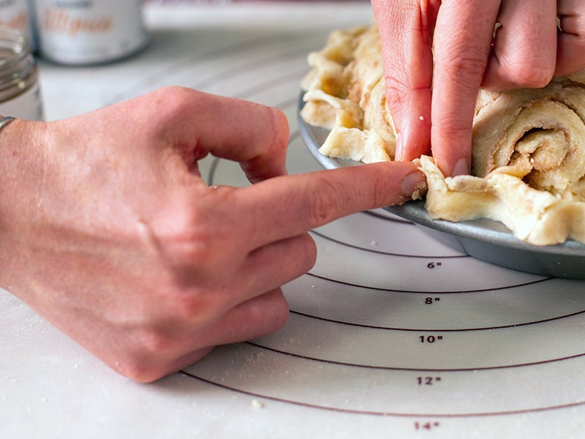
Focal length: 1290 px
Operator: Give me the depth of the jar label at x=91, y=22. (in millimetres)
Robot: About 671 mm.
